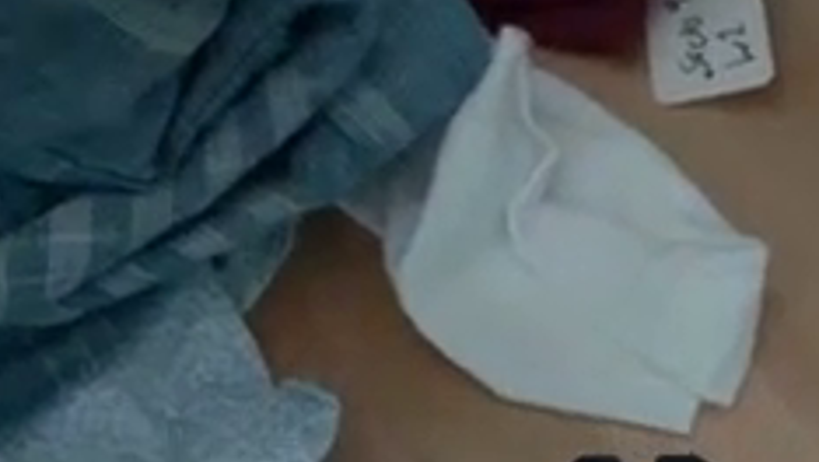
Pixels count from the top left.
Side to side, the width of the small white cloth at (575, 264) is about 4 inches.
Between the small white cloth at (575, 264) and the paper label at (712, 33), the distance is 4 inches.
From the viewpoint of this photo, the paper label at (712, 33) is 14 inches away.
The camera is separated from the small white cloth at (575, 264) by 12 inches.
